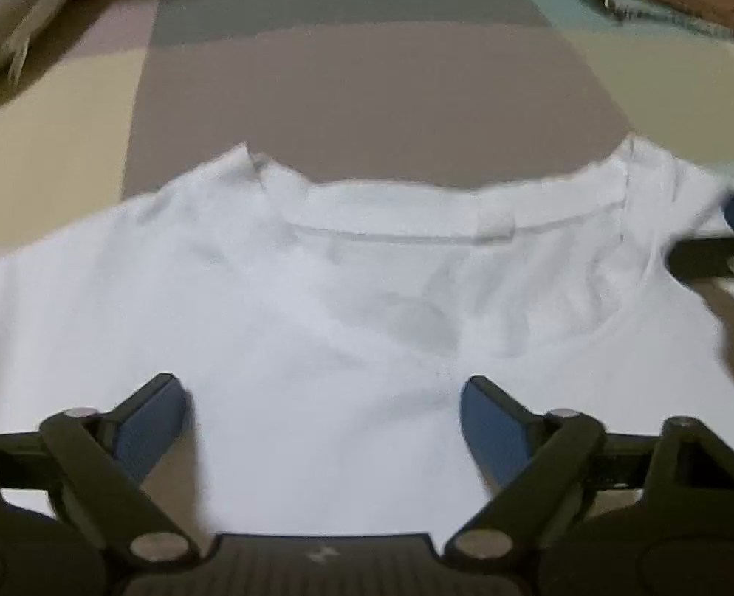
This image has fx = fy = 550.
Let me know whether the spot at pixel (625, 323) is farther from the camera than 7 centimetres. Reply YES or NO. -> YES
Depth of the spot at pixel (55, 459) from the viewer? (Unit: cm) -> ~7.9 centimetres
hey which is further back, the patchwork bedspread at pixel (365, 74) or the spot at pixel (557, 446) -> the patchwork bedspread at pixel (365, 74)
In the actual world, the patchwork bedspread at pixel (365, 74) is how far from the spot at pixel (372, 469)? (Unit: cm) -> ~18.2 centimetres
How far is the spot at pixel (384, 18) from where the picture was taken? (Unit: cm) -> ~27.9 centimetres
